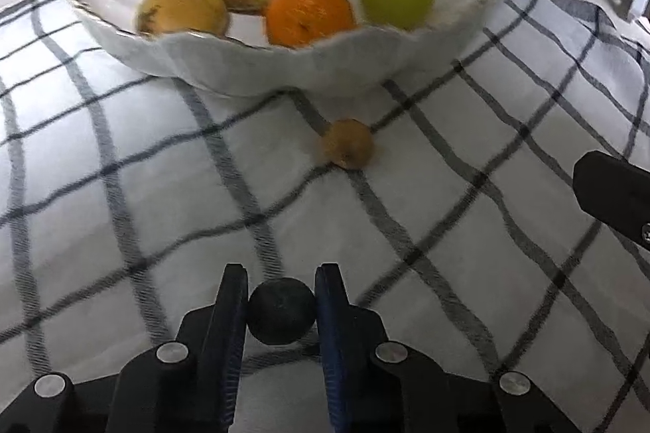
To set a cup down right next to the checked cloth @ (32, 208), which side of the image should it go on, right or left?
left
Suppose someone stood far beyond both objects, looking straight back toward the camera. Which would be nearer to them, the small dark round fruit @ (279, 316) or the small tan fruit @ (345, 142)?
the small tan fruit
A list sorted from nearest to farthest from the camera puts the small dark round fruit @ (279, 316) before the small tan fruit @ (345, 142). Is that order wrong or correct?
correct
